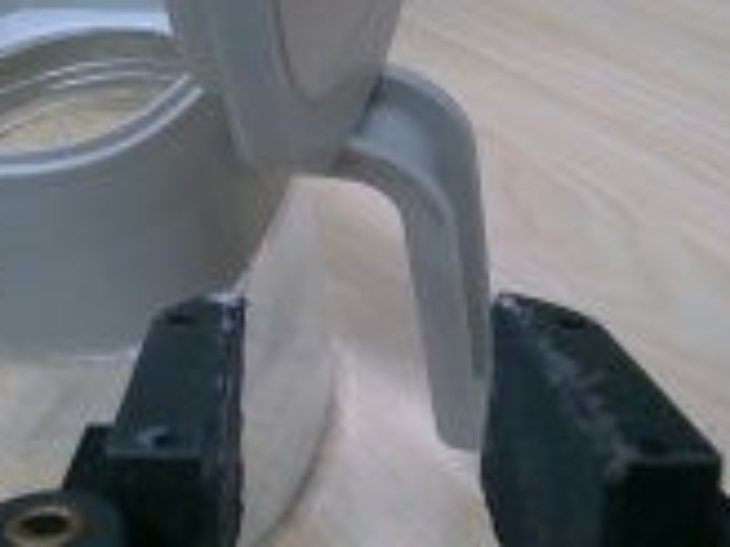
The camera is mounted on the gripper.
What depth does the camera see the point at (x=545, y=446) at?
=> roughly 85 millimetres
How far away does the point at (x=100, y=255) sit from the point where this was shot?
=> roughly 133 millimetres
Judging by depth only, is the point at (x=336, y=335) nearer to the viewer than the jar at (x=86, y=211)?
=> no
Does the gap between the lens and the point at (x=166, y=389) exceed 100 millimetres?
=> no
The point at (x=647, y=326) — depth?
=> roughly 235 millimetres
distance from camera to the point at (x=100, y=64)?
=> roughly 184 millimetres
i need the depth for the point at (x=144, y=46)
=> roughly 182 millimetres
